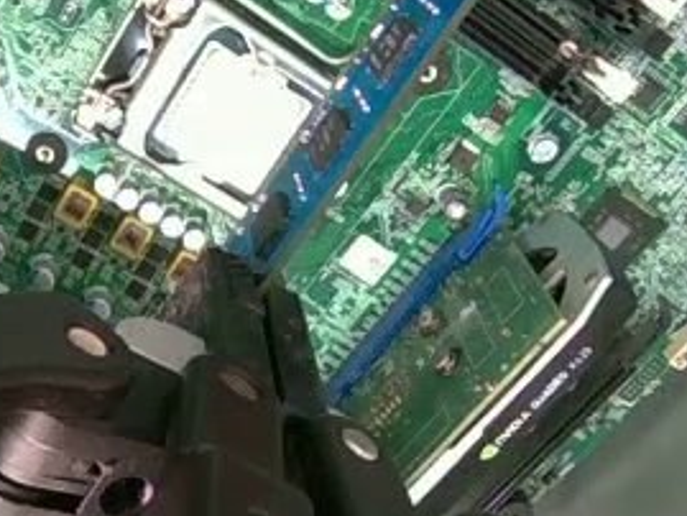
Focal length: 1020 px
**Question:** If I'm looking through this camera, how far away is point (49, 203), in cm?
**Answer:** 28.6 centimetres

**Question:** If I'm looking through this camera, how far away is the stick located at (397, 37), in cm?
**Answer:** 18.9 centimetres

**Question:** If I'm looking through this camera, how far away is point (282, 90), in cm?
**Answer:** 27.6 centimetres

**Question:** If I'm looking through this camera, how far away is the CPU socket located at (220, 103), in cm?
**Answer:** 27.5 centimetres

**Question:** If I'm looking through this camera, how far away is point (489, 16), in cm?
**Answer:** 27.5 centimetres

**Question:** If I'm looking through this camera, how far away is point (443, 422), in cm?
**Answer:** 25.1 centimetres

